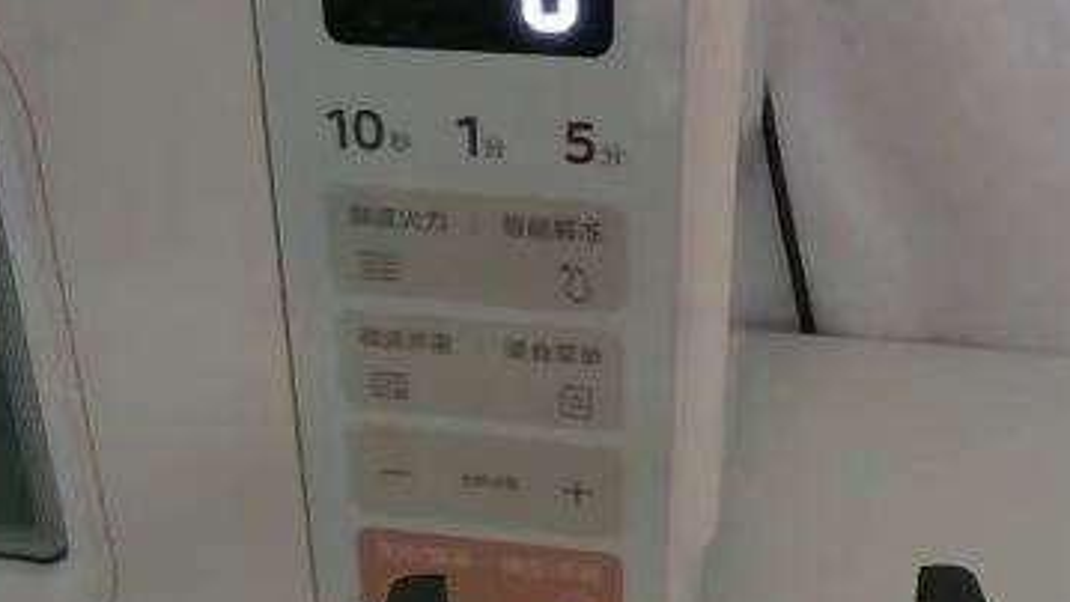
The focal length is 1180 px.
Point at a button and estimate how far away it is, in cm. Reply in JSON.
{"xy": [517, 585], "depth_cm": 25.2}
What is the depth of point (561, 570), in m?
0.249
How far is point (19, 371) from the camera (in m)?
0.255
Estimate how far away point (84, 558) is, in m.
0.269
